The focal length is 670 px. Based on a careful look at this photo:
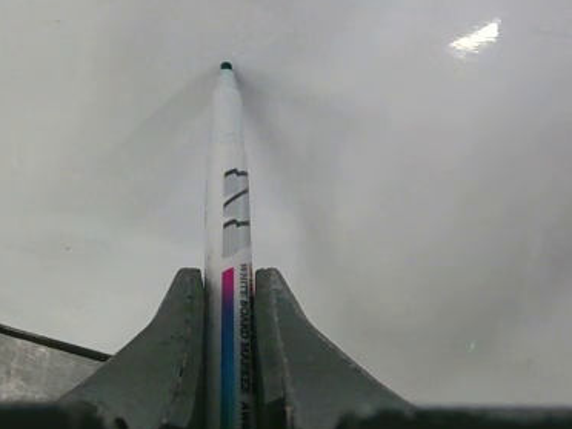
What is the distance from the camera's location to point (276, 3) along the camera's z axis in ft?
0.550

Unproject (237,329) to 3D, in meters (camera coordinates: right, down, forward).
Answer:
(-0.008, 0.018, 0.106)

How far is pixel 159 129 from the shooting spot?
0.199 metres

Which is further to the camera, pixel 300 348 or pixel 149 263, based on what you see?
pixel 149 263

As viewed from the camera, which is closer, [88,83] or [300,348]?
[300,348]

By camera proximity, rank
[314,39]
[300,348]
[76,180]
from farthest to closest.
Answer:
1. [76,180]
2. [314,39]
3. [300,348]

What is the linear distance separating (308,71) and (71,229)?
0.360 ft

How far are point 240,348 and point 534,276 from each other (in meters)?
0.145

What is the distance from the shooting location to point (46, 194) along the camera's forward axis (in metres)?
0.225

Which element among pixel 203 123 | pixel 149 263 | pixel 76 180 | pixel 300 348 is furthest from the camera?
pixel 149 263

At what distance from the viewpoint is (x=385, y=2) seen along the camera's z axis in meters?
0.164

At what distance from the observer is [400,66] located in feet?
0.572

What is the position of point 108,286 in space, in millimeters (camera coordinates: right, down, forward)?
(-69, 28, 253)

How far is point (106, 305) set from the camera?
261 mm

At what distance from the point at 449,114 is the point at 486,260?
0.056 meters

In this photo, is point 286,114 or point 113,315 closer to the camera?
point 286,114

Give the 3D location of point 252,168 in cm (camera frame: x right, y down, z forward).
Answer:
(-1.1, -1.4, 20.4)

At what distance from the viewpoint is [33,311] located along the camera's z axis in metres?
0.273

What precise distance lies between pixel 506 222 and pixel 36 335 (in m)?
0.199

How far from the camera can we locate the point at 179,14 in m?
0.173

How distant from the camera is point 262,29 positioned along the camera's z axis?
0.567ft

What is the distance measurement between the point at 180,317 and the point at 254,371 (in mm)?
24

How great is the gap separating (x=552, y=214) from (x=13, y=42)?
0.539ft
